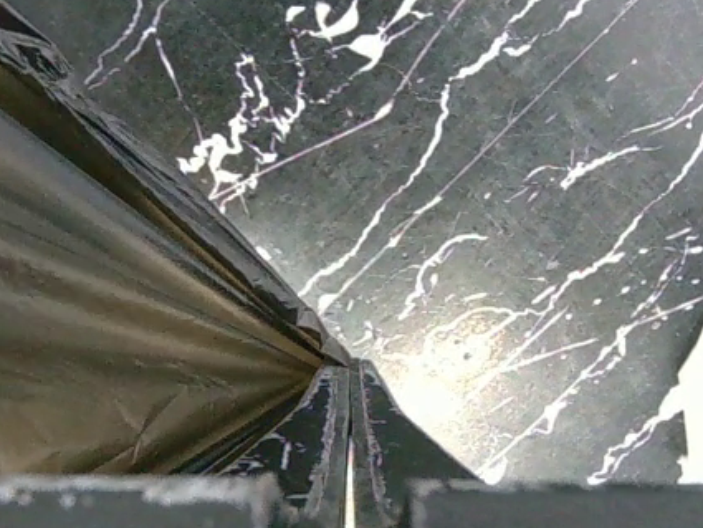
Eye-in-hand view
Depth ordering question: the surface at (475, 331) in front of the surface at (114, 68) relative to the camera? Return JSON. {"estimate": false}
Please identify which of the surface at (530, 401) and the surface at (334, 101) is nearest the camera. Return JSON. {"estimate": "surface at (334, 101)"}
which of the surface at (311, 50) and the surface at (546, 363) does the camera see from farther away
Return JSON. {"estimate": "surface at (546, 363)"}
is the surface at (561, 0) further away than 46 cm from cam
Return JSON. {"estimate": false}
